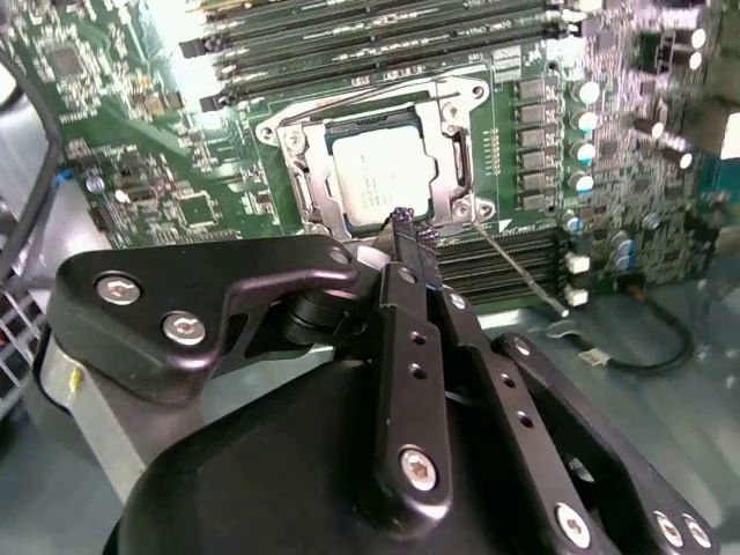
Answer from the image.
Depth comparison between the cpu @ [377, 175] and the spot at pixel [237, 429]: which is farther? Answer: The cpu @ [377, 175]
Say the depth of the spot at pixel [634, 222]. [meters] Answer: 0.229 m
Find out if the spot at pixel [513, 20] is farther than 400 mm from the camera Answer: Nope
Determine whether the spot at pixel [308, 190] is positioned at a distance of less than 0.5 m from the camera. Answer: Yep
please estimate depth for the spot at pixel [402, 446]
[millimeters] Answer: 64 mm
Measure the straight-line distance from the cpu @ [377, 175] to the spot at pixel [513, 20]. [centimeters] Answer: 8.2 cm
